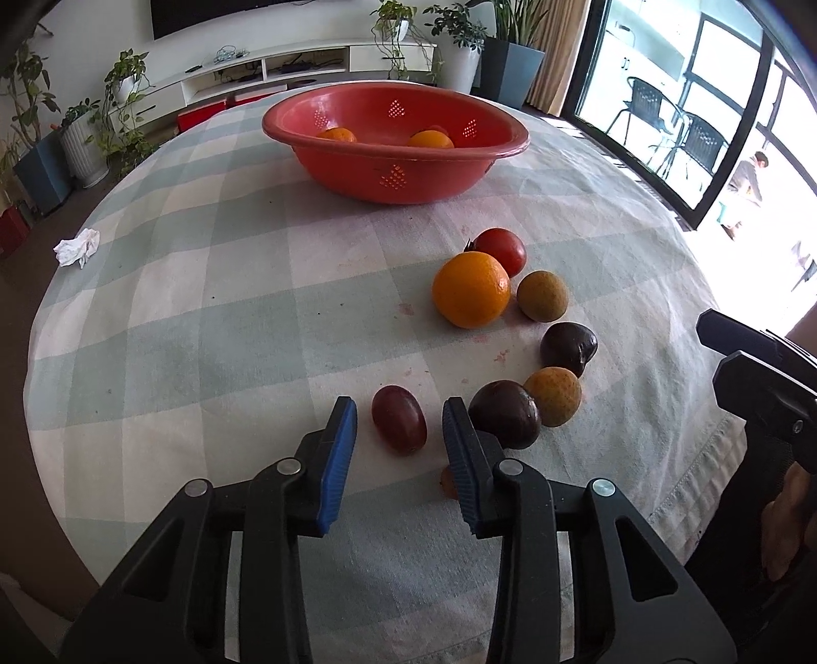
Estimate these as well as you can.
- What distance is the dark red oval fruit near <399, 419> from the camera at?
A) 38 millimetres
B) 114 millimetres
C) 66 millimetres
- B) 114 millimetres
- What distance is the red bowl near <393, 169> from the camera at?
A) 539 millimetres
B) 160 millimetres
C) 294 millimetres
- B) 160 millimetres
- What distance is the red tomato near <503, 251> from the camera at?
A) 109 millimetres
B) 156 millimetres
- B) 156 millimetres
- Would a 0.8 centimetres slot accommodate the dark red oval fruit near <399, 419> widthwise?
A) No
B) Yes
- A) No
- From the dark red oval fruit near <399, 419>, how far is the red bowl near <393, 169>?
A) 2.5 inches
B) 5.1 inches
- B) 5.1 inches
